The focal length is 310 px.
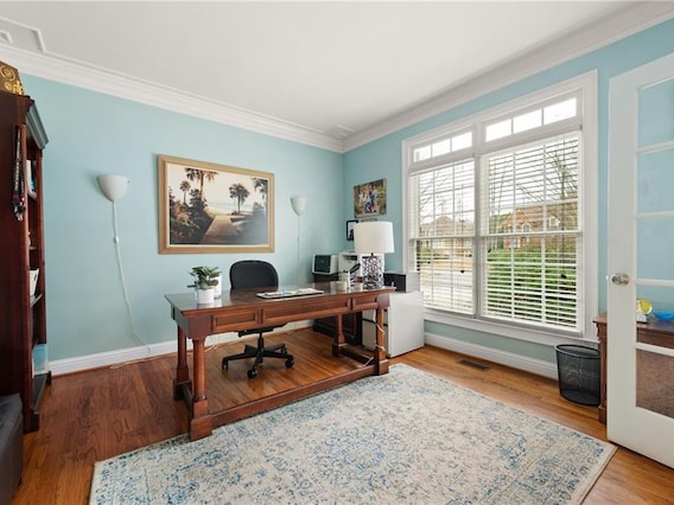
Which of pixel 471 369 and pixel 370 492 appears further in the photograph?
pixel 471 369

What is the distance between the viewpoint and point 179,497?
4.50 ft

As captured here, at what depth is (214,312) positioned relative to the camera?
1.82 m

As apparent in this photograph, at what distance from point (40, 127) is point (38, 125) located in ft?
0.25

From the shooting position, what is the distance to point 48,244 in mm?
2648

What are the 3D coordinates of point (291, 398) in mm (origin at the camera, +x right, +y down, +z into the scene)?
(-329, 1043, 2211)

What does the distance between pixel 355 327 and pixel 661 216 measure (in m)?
2.64

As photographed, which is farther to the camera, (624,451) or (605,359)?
(605,359)

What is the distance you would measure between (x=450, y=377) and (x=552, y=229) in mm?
1521

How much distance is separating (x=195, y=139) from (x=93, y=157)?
0.97 meters

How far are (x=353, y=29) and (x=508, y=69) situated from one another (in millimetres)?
1537

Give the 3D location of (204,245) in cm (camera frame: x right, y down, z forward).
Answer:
(-150, -7, 348)

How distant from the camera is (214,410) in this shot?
81.2 inches

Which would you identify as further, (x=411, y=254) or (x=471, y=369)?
(x=411, y=254)

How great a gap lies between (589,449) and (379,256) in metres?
1.99

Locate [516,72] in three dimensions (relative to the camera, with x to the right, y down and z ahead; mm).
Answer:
(1608, -1613, 2824)

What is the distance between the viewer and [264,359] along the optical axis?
10.1ft

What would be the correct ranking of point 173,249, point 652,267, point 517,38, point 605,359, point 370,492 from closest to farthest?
point 370,492, point 652,267, point 605,359, point 517,38, point 173,249

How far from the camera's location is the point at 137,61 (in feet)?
8.72

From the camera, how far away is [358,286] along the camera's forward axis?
9.31 feet

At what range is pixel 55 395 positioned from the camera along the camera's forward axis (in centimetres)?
233

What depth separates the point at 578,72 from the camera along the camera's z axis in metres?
2.49

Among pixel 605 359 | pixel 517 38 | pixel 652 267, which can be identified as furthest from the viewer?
pixel 517 38
